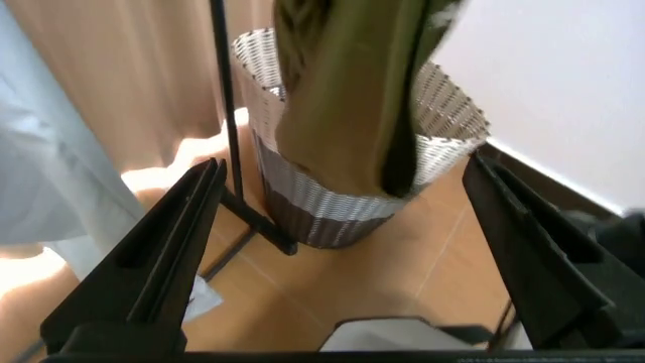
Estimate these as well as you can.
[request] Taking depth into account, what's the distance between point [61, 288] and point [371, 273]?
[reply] 28.8 in
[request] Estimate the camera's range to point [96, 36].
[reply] 21.2 in
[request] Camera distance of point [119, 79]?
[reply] 24.0 in
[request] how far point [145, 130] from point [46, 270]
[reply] 15.6 in
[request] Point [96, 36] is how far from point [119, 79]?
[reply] 3.4 in
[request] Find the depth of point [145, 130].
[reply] 28.4 in
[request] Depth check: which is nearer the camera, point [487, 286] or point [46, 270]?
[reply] Point [46, 270]
